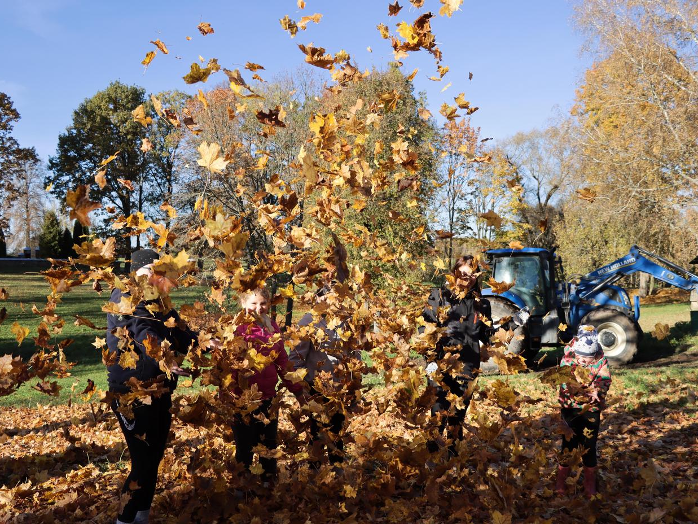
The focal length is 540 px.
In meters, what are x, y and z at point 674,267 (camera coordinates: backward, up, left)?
(-10.67, -0.11, -6.54)

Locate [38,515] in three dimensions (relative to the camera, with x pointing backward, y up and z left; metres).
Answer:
(-3.51, -1.64, 2.00)

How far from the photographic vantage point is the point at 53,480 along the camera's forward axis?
14.0 ft

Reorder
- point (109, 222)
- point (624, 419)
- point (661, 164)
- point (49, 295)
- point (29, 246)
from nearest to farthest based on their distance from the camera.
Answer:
point (49, 295), point (109, 222), point (624, 419), point (661, 164), point (29, 246)

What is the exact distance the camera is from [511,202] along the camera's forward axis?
30.4 metres

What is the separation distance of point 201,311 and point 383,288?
10.3 meters

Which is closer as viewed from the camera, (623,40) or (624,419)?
(624,419)

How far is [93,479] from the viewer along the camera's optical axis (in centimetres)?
430

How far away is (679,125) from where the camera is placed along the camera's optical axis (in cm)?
1684

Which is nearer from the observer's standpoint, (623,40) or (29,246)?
(623,40)

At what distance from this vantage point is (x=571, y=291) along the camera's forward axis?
11.3 m

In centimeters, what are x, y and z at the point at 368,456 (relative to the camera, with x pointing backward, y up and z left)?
(-394, -143, -15)

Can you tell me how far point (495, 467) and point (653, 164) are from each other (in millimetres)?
16353

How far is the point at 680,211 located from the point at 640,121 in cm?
326

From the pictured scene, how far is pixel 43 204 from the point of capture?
51390 mm

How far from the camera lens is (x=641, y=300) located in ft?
83.6

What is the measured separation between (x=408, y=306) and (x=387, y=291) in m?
5.71

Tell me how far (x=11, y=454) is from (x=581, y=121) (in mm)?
21478

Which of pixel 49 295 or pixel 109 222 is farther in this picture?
pixel 109 222

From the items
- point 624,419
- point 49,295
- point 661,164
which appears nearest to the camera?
point 49,295

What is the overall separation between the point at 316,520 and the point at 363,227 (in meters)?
2.05

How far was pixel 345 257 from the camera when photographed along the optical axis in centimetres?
327

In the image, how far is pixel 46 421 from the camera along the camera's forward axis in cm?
688
